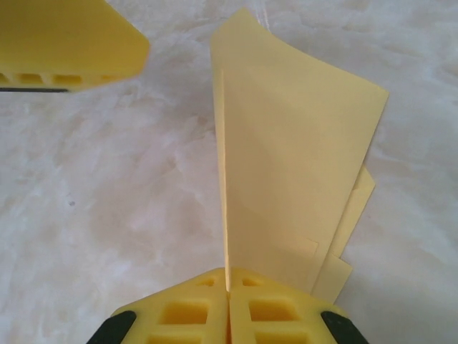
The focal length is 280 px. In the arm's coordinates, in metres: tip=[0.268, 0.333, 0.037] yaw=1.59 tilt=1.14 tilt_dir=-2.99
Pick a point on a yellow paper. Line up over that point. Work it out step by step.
Yellow paper: pixel (296, 120)
Going straight down, the gripper lands at: (250, 303)
Gap right in the image ≈ 0.033 m
Gap up in the image ≈ 0.094 m
Image right, in the arm's axes = (cos(yaw), sin(yaw)) = (cos(1.59), sin(1.59)) = (-0.019, 1.000)
Image up, in the arm's axes = (-sin(yaw), cos(yaw)) = (-1.000, -0.019)
Move = gap right × image right + gap up × image up = 0.033 × (-0.019, 1.000) + 0.094 × (-1.000, -0.019) = (-0.095, 0.031) m
Goal = tip + move = (0.268, 0.333) + (-0.095, 0.031) = (0.173, 0.364) m
Distance to move = √((-0.095)² + 0.031²) = 0.100 m
Lined up already (within 0.02 m)? 0.100 ≥ 0.02, so no
